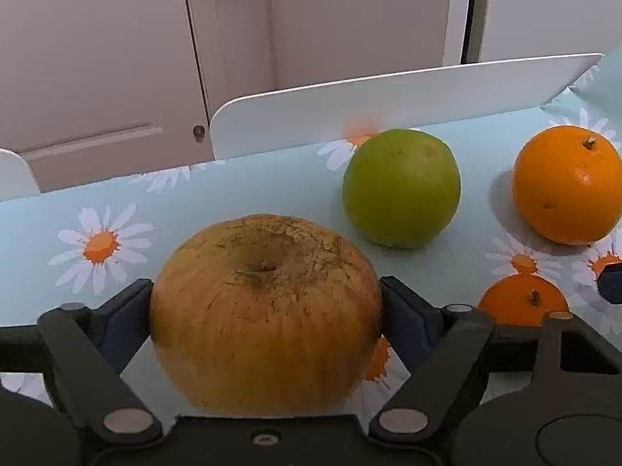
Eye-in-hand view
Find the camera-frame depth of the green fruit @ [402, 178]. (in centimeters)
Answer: 17.8 cm, roughly.
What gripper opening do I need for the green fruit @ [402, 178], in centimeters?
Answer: I'd estimate 5.0 cm.
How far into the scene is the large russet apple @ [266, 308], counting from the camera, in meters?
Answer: I'd estimate 0.113 m.
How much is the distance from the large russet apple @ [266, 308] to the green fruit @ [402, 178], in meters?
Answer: roughly 0.091 m
